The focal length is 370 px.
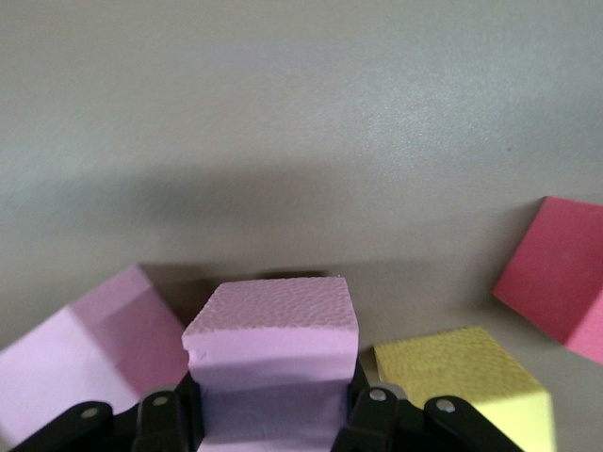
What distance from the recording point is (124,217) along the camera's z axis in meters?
0.192

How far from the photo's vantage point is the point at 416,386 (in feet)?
0.545

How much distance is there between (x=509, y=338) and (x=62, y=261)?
0.252m

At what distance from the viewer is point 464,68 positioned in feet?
0.572

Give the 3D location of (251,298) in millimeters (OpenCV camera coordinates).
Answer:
(-22, 30, 154)

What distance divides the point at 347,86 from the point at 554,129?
0.105 metres

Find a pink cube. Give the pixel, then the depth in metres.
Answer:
[273,350], 0.129 metres

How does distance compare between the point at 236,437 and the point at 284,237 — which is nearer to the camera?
the point at 236,437

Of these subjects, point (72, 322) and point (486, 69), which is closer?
point (72, 322)

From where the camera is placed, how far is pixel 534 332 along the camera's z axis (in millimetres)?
202

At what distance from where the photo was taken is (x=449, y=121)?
180 millimetres

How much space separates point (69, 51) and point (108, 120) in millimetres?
36

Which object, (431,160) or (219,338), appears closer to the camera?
(219,338)

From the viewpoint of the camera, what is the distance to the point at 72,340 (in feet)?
0.486

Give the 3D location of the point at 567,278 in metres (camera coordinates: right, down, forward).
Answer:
(0.112, 0.022, 0.154)

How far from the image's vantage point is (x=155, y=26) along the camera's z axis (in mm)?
173

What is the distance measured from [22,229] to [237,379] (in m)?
0.153

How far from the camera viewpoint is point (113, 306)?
170 millimetres
